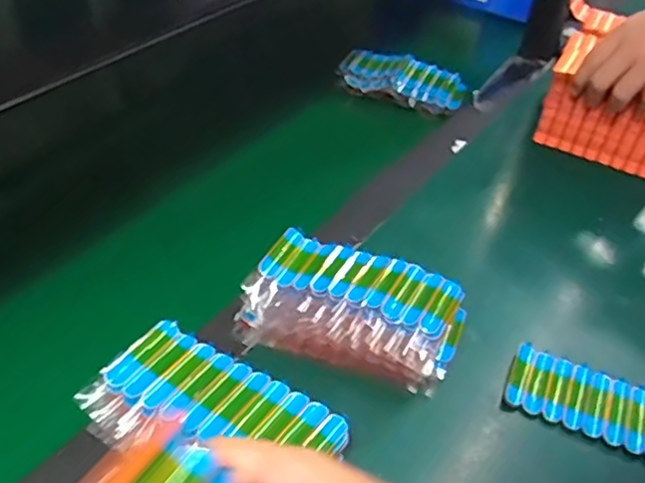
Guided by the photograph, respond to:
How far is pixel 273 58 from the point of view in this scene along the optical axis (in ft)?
5.815

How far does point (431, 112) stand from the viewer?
802 mm

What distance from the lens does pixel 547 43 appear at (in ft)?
2.995

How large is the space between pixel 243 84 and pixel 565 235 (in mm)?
1400

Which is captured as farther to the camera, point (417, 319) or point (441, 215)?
point (441, 215)

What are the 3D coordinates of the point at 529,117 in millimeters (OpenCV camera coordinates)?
(273, -160, 839)

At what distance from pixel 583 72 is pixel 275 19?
109.9 centimetres

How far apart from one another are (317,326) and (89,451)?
0.591 feet

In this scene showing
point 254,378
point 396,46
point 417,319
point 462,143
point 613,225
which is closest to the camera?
point 254,378

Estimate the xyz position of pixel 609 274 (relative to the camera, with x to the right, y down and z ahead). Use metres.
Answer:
(0.290, 0.034, 0.626)

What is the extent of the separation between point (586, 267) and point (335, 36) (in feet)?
3.535

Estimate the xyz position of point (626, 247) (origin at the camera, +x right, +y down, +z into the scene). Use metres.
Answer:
(0.316, 0.007, 0.645)

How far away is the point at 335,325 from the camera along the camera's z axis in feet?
1.556

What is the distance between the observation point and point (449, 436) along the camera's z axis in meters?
0.450

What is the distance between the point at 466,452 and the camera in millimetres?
440

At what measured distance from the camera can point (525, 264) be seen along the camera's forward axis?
0.639 metres

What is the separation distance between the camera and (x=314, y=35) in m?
1.607

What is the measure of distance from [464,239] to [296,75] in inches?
48.38

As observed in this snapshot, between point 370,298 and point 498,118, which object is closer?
point 370,298

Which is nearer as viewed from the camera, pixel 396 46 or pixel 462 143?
pixel 462 143

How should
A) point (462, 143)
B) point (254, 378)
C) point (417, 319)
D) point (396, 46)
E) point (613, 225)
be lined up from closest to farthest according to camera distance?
1. point (254, 378)
2. point (417, 319)
3. point (613, 225)
4. point (462, 143)
5. point (396, 46)

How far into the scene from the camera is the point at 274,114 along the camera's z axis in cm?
189.6

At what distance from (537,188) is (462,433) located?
396 mm
